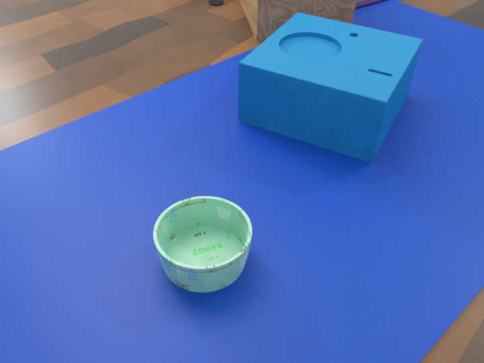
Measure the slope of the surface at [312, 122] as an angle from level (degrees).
90
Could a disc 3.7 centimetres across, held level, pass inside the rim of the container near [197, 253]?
Yes.
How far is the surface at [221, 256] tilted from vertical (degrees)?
90
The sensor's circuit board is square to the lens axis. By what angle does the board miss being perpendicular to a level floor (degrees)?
41
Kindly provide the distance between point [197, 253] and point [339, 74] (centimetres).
17.6
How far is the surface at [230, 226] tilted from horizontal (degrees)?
81
